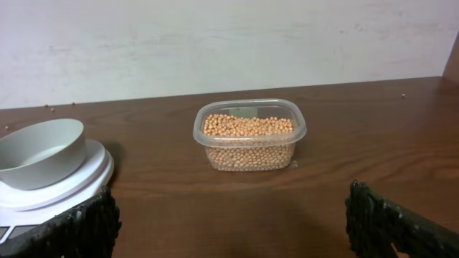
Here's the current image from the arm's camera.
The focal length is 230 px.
Prompt: Tell me whether the white scale @ (68,187) sits left of the fingers. (Y/N)
Response: Y

Prompt: Are my fingertips within 18 cm of the pale blue-grey bowl @ (41,152)? (Y/N)
Response: N

Prompt: how far do I still have to push forward to be even with the white scale @ (68,187)
Response: 16.9 cm

